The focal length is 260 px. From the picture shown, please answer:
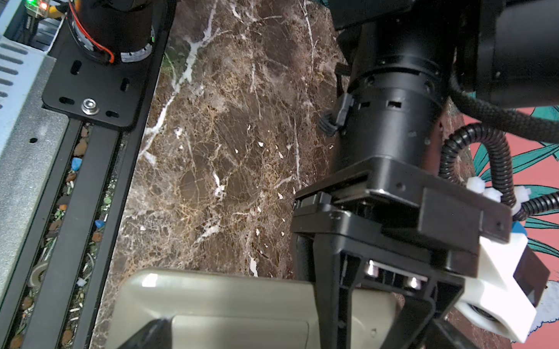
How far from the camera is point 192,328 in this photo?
0.323 feet

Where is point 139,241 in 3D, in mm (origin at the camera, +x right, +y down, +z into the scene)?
(-130, 60, 250)

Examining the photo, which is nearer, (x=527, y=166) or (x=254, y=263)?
(x=254, y=263)

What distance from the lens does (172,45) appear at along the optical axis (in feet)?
1.087

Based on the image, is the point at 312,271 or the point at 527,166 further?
the point at 527,166

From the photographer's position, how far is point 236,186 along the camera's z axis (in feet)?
1.022

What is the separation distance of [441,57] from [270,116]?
0.844ft

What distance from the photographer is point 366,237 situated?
3.87 inches

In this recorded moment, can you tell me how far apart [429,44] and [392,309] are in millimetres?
125

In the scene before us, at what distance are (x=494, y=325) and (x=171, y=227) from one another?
26.7cm

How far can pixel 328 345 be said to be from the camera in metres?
0.103

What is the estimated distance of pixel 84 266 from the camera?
0.748 ft

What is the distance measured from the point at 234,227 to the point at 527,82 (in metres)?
0.263

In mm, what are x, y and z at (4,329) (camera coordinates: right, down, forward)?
(-198, 105, 195)

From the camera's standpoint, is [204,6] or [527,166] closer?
[204,6]

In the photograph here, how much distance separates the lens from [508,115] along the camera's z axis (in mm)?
118

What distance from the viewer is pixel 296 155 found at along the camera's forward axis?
1.208 ft

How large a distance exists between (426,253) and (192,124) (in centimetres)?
27.6

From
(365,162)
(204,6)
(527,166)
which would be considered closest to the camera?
(365,162)

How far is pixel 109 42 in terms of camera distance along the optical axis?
26.1cm

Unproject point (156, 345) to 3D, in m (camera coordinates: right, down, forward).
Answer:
(-0.040, 0.053, 0.085)

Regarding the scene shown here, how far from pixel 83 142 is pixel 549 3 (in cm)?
32.9

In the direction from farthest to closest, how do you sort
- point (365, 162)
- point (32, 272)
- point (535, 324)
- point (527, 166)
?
point (527, 166), point (535, 324), point (32, 272), point (365, 162)
